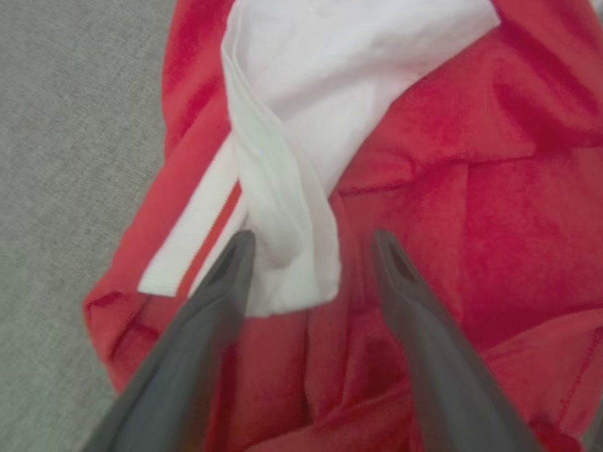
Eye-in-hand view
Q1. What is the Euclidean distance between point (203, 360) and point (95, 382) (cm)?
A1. 8.3 centimetres.

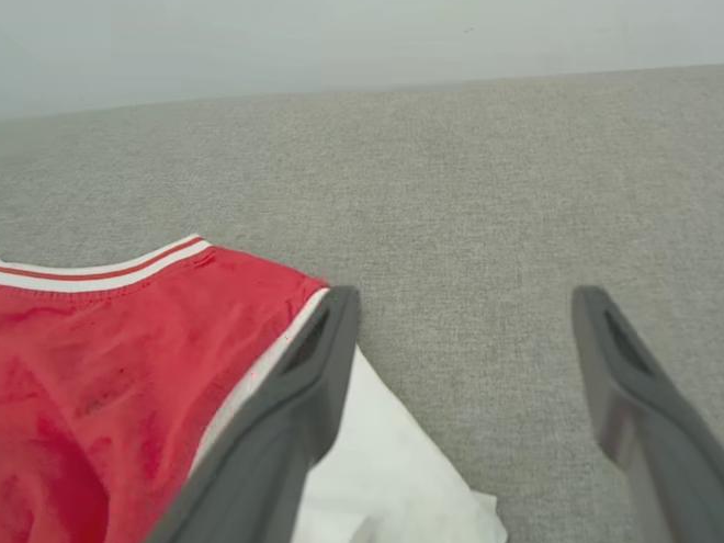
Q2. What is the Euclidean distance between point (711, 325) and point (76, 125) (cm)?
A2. 50.1 centimetres.

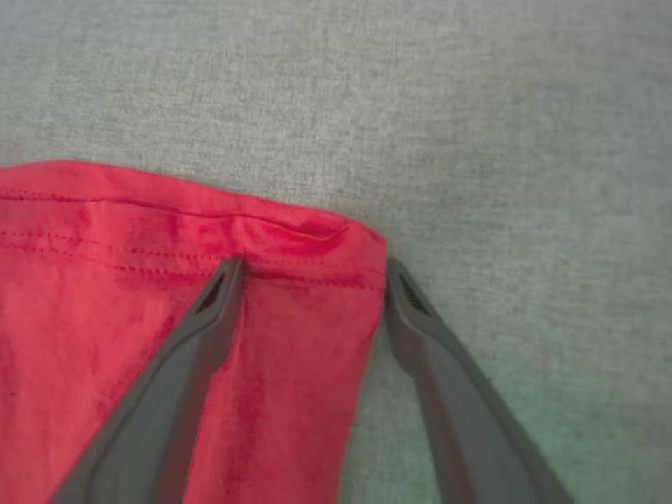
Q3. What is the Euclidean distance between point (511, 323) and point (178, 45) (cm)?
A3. 15.7 centimetres.

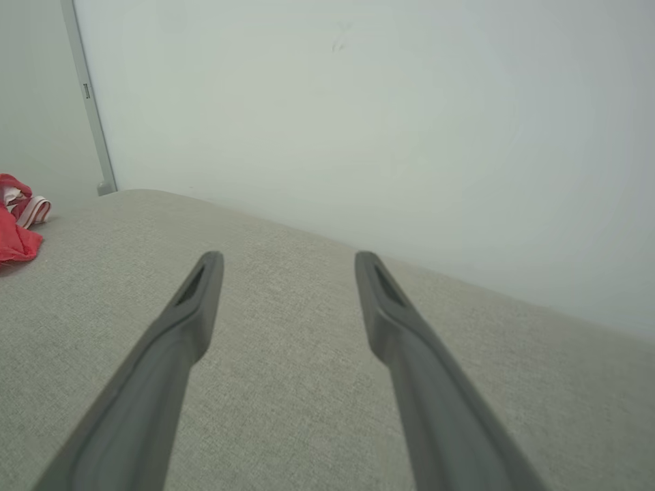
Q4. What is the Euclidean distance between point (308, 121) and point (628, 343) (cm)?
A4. 52.0 centimetres.

